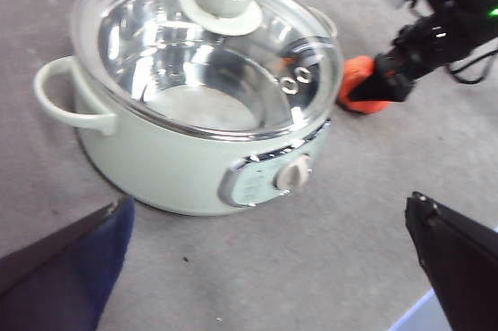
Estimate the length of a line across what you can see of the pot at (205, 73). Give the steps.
Real span ≈ 23.8 cm
Edge pixels: (70, 20), (317, 153)
Apparent span = √((317 − 70)² + (153 − 20)²) = 281 px
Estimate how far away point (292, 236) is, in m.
0.41
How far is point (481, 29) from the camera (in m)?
0.41
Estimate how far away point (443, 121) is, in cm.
60.0
